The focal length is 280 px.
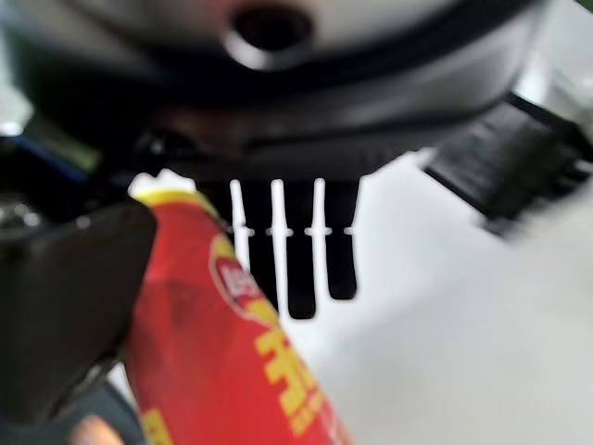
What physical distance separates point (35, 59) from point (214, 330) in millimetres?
64

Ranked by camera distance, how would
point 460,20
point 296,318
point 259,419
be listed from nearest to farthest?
point 460,20 → point 259,419 → point 296,318

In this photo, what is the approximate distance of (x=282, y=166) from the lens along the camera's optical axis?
0.227 feet

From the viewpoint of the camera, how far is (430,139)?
6.2cm

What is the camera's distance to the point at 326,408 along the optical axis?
0.08m

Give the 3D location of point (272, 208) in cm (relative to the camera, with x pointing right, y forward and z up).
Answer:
(-1.1, 12.9, 1.1)

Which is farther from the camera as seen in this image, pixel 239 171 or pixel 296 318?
pixel 296 318

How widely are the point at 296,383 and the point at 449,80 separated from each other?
8.0 cm

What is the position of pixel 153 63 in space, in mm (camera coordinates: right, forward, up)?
(-23, 45, 27)

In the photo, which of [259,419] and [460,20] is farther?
[259,419]

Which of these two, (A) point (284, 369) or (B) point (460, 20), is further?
(A) point (284, 369)

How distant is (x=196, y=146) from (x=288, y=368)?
62 mm

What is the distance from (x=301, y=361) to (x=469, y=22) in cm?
8.8

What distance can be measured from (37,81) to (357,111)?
0.06 metres

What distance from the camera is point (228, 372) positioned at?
2.76 inches

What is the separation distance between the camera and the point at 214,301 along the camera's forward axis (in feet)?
0.25

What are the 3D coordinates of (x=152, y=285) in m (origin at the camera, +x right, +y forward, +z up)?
(-0.037, 0.073, -0.014)

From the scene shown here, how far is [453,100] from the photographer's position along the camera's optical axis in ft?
0.17

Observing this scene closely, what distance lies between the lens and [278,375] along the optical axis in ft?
0.25

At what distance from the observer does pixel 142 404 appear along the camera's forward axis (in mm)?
70

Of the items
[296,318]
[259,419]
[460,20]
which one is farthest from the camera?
[296,318]

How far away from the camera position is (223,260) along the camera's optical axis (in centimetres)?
8.4
